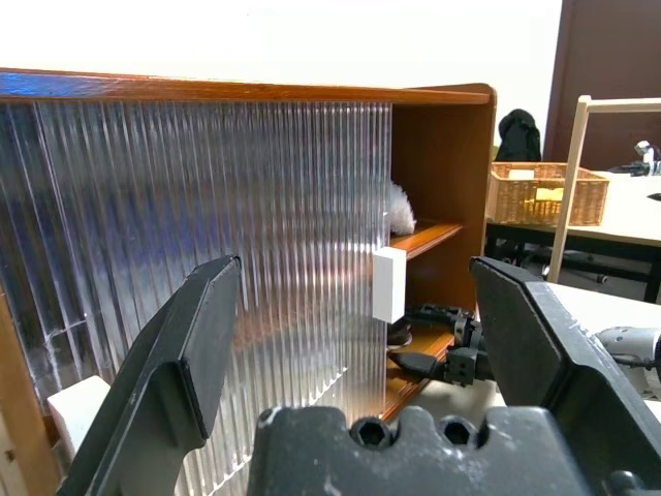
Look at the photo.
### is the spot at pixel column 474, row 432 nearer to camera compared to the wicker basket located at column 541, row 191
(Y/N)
Y

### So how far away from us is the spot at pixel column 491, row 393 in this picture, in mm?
443 mm

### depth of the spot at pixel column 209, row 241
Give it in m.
0.214 m

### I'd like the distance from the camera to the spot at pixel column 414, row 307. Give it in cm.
49.9 cm

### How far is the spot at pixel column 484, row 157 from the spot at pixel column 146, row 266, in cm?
41.1 cm

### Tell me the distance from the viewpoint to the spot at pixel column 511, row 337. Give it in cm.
8.7 cm

